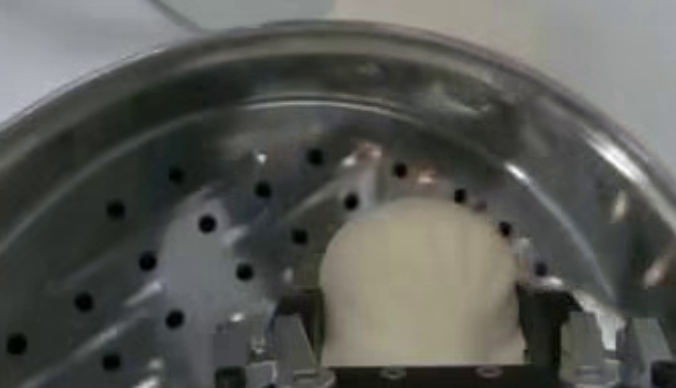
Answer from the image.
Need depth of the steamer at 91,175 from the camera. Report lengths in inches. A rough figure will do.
10 in
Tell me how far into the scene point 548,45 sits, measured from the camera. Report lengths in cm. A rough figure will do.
45 cm
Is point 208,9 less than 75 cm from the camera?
yep
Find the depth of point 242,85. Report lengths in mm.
244 mm
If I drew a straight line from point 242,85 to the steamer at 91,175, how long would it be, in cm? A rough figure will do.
6 cm
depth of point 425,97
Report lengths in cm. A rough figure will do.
25 cm
